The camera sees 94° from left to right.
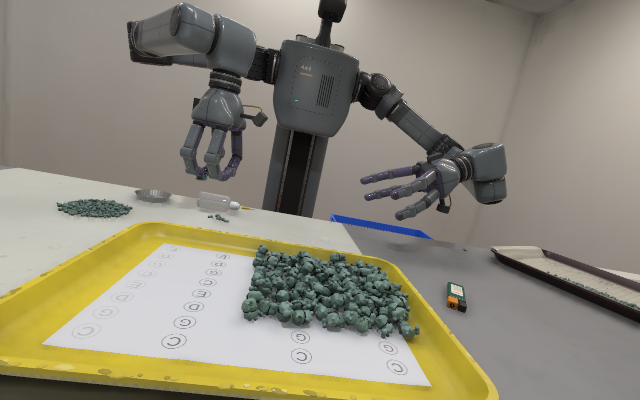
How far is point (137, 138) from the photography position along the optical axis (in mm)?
2826

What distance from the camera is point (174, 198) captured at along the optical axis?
662 mm

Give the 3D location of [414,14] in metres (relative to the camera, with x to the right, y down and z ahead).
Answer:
(0.907, -1.780, 2.890)

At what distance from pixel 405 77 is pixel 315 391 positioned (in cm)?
322.6

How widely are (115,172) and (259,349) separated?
324.9 centimetres

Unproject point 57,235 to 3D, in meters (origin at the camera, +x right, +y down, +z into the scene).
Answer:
(-0.334, 0.045, 0.384)

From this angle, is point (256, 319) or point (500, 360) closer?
point (256, 319)

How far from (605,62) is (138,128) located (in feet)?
12.851

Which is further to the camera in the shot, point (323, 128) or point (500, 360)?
point (323, 128)

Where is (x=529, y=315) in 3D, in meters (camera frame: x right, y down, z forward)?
(0.312, 0.172, 0.449)

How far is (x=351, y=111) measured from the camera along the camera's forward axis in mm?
3008

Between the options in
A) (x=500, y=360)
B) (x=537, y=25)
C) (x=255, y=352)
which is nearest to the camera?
(x=255, y=352)

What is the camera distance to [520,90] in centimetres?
309.1

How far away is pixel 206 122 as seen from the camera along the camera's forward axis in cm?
55.1

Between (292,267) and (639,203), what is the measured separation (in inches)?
100.97

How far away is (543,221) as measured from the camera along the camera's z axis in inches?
100.99

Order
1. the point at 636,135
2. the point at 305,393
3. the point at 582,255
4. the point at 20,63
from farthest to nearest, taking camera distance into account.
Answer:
the point at 20,63 > the point at 582,255 > the point at 636,135 > the point at 305,393

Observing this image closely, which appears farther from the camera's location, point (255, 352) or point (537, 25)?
point (537, 25)

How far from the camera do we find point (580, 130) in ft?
7.836

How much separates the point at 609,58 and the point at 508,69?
91.7cm

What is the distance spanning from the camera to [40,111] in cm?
268.6

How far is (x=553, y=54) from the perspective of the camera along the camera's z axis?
9.092 feet

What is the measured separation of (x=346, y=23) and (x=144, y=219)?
115.52 inches
